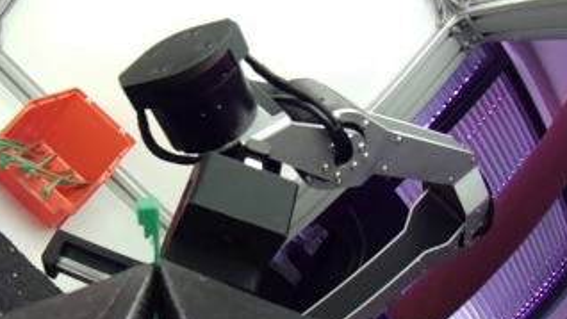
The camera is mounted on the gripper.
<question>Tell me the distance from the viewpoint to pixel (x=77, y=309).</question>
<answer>Estimated at 0.057 metres.</answer>
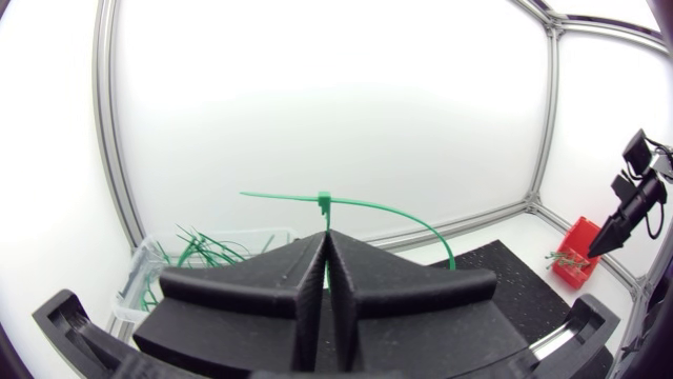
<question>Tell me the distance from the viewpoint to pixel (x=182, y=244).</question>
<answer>Estimated at 0.353 metres.</answer>
